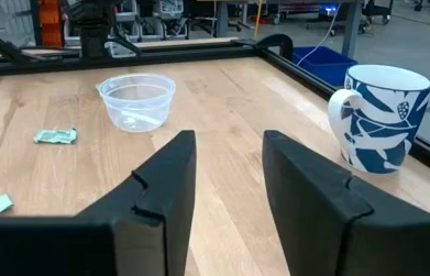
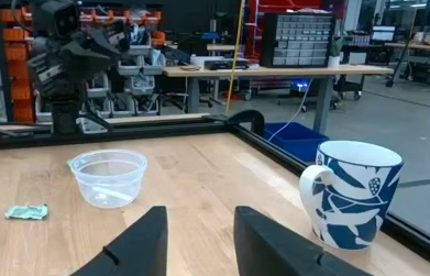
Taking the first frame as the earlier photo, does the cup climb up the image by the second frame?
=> No.
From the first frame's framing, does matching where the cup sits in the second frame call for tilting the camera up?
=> Yes.
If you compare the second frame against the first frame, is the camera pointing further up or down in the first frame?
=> Down.
